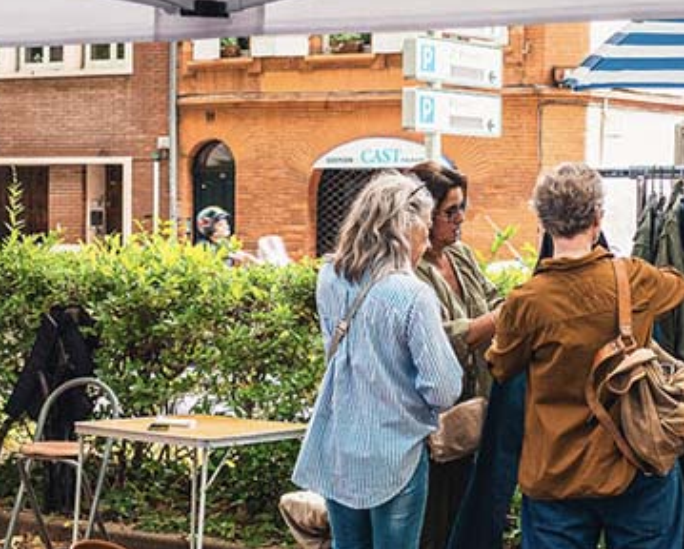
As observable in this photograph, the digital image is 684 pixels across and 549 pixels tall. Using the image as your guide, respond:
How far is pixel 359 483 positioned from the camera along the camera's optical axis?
4846 millimetres

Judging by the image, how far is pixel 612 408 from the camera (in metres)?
4.44

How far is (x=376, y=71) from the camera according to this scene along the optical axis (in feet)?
74.4

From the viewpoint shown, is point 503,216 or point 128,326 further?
point 503,216

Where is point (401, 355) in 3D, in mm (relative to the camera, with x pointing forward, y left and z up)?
(4795, -174, -239)

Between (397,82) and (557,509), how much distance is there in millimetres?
18263

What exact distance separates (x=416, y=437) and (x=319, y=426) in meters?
0.31

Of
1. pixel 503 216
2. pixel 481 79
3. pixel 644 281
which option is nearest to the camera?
pixel 644 281

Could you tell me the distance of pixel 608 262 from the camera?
450cm

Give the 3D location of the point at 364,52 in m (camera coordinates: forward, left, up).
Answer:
(22.68, -0.32, 3.09)

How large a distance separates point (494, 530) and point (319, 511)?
73 cm

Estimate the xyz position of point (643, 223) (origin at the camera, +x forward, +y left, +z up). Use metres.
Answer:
(5.41, -0.99, 0.17)

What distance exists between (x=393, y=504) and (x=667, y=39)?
315 centimetres

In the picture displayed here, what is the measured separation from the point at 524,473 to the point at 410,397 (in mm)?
431

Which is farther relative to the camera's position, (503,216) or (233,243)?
(503,216)

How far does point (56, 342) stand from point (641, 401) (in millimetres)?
3765

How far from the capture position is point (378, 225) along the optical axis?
4.85 m

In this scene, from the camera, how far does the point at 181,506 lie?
7.64 metres

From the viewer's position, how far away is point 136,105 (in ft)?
81.7

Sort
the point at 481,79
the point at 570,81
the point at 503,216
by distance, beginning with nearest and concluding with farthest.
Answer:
the point at 570,81 → the point at 481,79 → the point at 503,216

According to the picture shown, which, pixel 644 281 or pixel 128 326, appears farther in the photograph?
pixel 128 326

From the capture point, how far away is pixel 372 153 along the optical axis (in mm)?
22405

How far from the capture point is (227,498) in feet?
24.6
